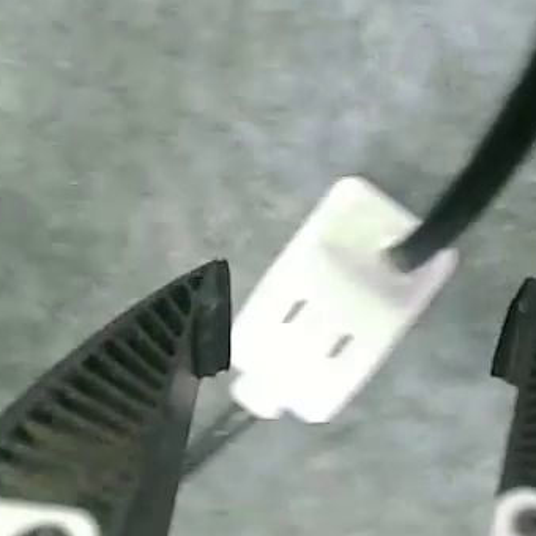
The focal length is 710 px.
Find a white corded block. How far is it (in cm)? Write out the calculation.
Pixel: (330, 309)
Opposite edges: (249, 410), (407, 211)
Size in the image = √((407 - 249)² + (410 - 211)²) = 254 px
Physical size ≈ 6.2 cm
Distance from the camera = focal length × physical size / size in the image = 710 × 6.2 / 254 = 17.3 cm
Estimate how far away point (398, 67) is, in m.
0.168
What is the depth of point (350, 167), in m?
0.170
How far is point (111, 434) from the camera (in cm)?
8.9
